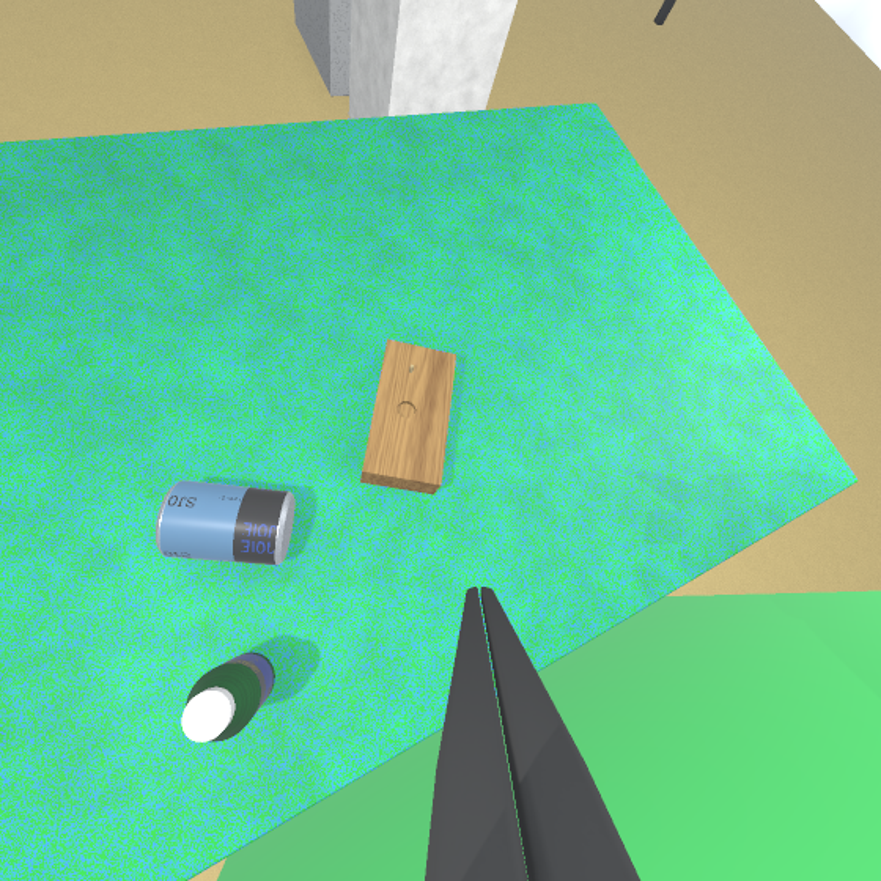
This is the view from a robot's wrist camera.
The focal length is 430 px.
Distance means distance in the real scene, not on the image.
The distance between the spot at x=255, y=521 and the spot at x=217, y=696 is 14.9cm.
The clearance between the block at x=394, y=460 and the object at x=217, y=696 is 20.1cm.
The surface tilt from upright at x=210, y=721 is 90°.
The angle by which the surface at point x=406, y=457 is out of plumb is 90°.
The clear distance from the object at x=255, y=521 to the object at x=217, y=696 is 8.2cm.
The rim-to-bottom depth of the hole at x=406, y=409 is 0.7cm.
